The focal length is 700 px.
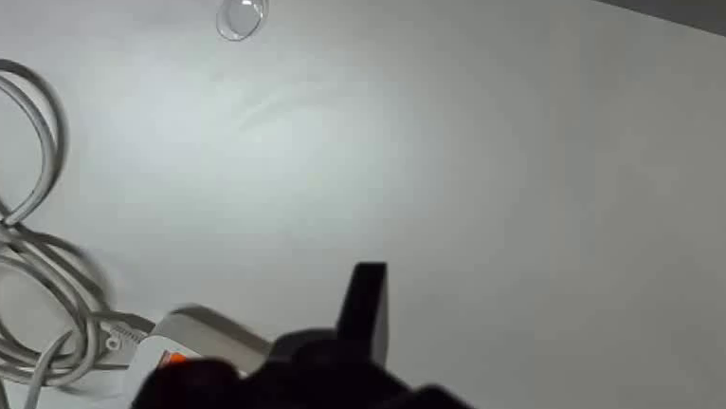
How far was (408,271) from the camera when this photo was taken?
1.742 ft

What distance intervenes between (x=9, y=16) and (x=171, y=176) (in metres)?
0.151

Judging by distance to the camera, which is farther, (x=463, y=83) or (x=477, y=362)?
(x=477, y=362)

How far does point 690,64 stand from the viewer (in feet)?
1.441

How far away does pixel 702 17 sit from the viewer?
0.435 m

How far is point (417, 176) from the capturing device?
0.502 m

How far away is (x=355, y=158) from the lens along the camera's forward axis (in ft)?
1.661

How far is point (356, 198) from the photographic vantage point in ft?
1.696

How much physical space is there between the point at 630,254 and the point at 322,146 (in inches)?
9.40

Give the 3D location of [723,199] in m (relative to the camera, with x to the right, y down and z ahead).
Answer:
(0.255, -0.003, 0.467)

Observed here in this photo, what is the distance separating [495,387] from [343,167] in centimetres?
21.8

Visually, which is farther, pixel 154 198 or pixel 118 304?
pixel 118 304

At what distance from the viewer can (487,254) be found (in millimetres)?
514

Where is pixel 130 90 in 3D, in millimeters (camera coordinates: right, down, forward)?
(-163, -81, 521)

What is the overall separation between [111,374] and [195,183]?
0.192 m

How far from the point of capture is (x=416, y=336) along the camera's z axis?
1.805 ft
